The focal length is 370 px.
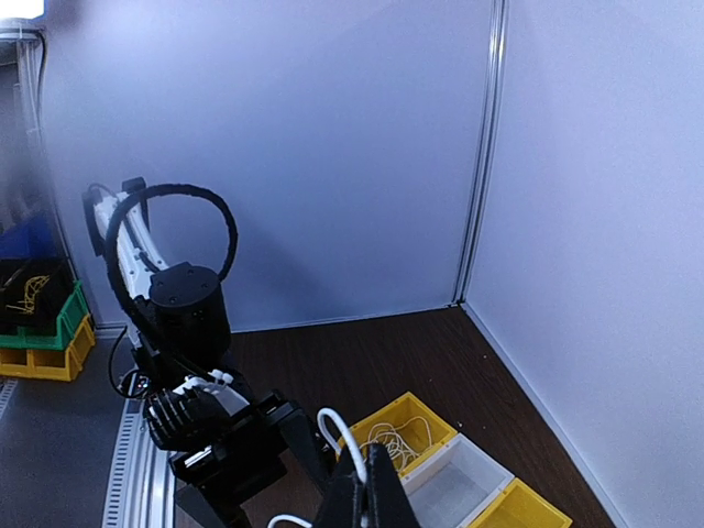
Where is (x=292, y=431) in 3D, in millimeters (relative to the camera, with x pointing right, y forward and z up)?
(-41, 216, -107)

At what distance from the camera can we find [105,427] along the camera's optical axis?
0.57 metres

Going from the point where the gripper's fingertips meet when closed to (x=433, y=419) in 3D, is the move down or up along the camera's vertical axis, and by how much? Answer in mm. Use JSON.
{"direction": "down", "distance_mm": 210}

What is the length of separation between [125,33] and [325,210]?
578mm

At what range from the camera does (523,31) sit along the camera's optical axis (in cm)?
63.7

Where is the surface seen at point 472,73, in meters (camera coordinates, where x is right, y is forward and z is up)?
(0.260, 0.746, 0.426)

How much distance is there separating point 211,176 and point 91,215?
0.34 m

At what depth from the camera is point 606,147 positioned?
1.639 feet

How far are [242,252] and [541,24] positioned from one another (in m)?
0.81

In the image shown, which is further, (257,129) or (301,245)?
(301,245)

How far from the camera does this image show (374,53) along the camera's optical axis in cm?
68.1

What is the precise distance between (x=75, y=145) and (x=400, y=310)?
89.0 cm

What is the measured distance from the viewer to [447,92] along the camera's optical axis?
0.76 meters

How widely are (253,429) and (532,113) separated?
0.74 meters

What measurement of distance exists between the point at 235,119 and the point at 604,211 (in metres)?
0.70

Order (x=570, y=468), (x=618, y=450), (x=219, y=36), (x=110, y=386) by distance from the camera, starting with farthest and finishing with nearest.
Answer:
(x=110, y=386)
(x=219, y=36)
(x=570, y=468)
(x=618, y=450)

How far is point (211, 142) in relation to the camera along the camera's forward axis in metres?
0.69

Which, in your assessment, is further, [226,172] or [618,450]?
[226,172]

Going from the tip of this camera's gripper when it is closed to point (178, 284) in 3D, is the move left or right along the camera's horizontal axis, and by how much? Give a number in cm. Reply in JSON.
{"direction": "left", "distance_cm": 13.6}

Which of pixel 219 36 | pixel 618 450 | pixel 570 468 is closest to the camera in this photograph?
pixel 618 450

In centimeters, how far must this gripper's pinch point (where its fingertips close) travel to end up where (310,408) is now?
63.4

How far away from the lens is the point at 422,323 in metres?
0.92

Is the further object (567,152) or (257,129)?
(257,129)

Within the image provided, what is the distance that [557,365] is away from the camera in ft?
2.17

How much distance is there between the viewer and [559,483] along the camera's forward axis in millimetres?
518

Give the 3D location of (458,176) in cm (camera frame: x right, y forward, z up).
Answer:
(24.4, 87.0, 20.6)

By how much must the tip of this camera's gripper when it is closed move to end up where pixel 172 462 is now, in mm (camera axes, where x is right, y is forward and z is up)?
(-129, 118, -84)
